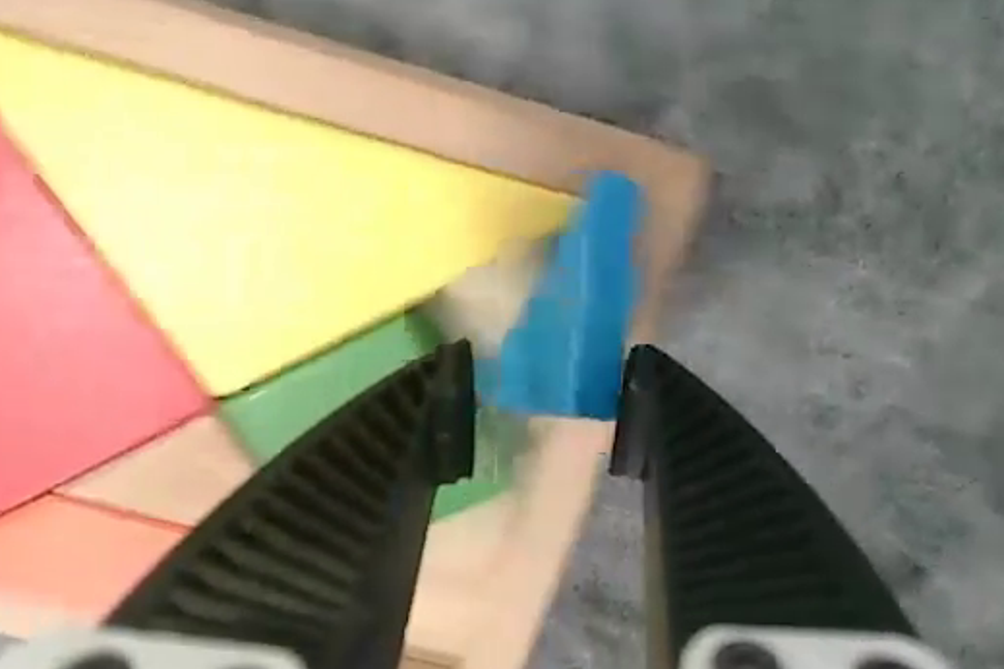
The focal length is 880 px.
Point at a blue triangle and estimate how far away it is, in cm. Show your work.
Position in the image: (556, 366)
Endpoints: (543, 414), (578, 207)
Size in pixels = sqrt((578 - 543)^2 + (414 - 207)^2) = 210 px
Actual size: about 3.2 cm
Depth = focal length * actual size / size in pixels = 880 * 3.2 / 210 = 13.4 cm
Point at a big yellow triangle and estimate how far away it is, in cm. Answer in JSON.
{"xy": [267, 234], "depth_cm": 14.2}
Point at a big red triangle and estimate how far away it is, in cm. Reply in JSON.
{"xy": [45, 376], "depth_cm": 15.1}
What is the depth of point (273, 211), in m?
0.14
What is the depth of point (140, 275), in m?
0.14
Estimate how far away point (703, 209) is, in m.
0.14
